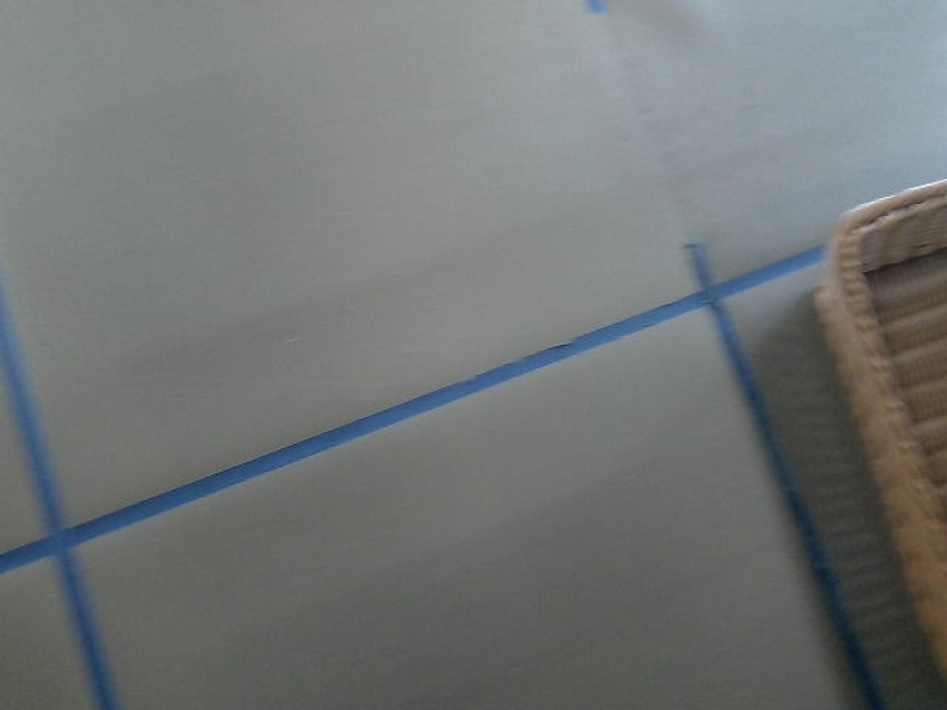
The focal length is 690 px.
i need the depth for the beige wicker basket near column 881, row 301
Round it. Maybe 45 cm.
